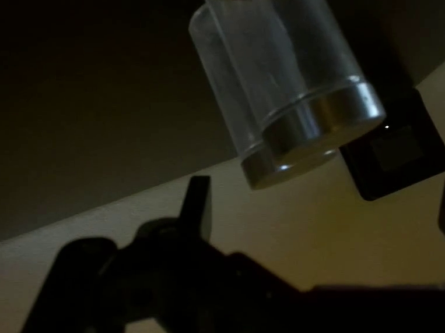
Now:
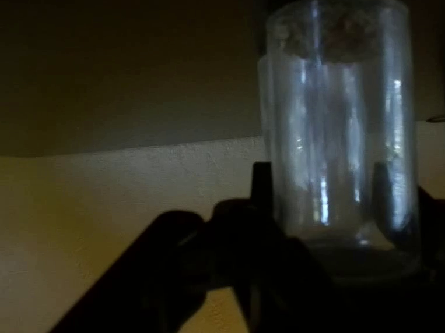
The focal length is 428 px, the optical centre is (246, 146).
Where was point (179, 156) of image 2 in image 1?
[102, 219]
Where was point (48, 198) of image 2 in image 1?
out of view
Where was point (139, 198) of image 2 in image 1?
hidden
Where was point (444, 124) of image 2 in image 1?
hidden
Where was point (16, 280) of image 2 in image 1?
out of view
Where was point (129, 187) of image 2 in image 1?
hidden
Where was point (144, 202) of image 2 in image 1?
hidden
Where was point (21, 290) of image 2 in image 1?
out of view
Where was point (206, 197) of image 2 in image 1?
hidden
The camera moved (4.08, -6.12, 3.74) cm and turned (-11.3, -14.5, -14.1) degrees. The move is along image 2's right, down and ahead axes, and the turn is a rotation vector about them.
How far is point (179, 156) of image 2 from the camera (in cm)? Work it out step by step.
In image 1: (102, 219)
Lens distortion: small
With the camera's turn undone = (102, 219) rotated by (11.3, 14.5, 14.1) degrees = (213, 111)
Shift in y = 111 - 156 = -45 px
Pixels from centre = 111 - 146 = -35 px
Depth = (focal length · move down - pixels from centre · move ahead) / shift = (428 · (-6.12) - (-35) · 3.74) / (-45) = (-2619.36 - (-130.9)) / (-45) = -2488.46 / (-45) = 55.3 cm
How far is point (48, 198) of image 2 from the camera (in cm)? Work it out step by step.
In image 1: out of view, so can't triangulate
Estimated depth ≈ 59.2 cm
